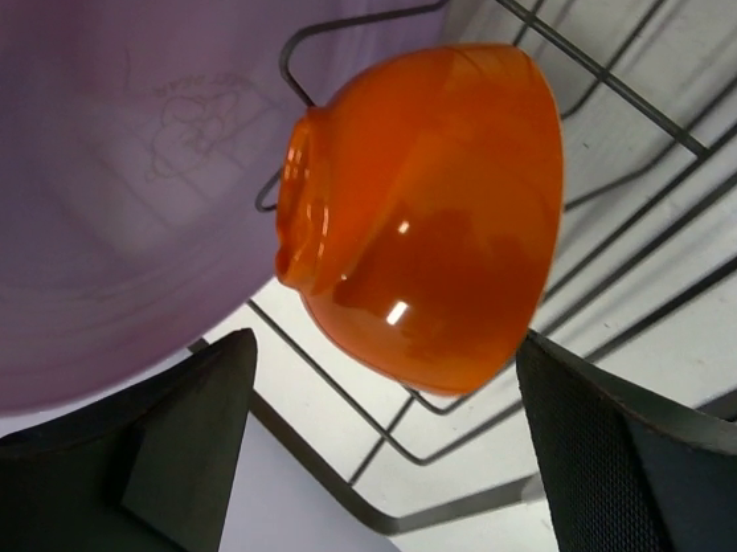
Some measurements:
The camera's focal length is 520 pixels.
[request] Find the distance between the point at [246, 508] and the camera.
[reply] In this image, the depth of the point at [246, 508] is roughly 59 cm.
[request] So is the point at [604, 430] further from the camera than 20 cm, would you say? True or false?
[reply] False
[request] Distance of the point at [659, 307] from the lens?
[reply] The camera sees the point at [659, 307] at a depth of 21 cm.
[request] Can you tell if the point at [462, 125] is more than 17 cm away from the camera? True or false?
[reply] False
[request] Looking at this photo, what's the depth of the point at [716, 234]?
[reply] The camera depth at the point at [716, 234] is 18 cm.
[request] depth of the point at [438, 328]
[reply] In camera coordinates, the point at [438, 328] has a depth of 13 cm.
